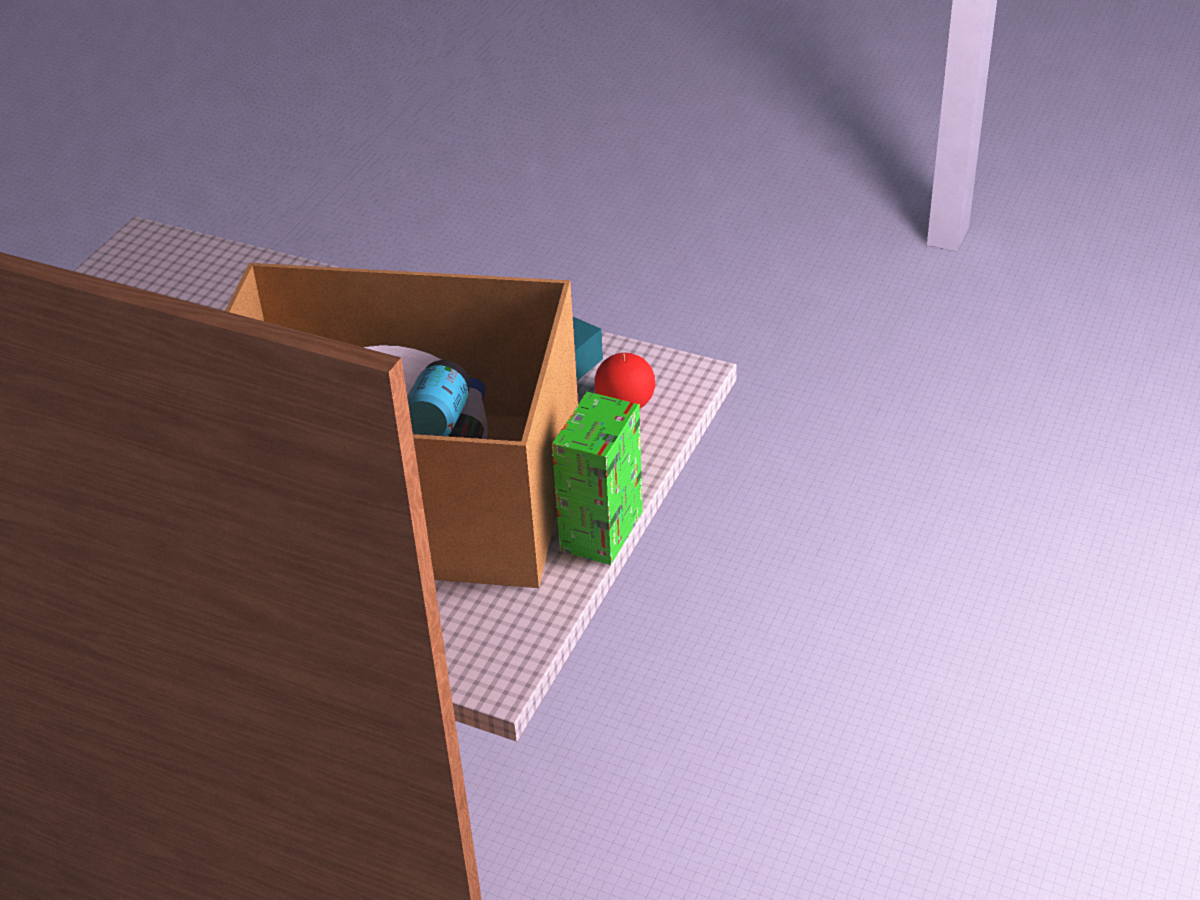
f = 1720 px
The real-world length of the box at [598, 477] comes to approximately 0.20 m.
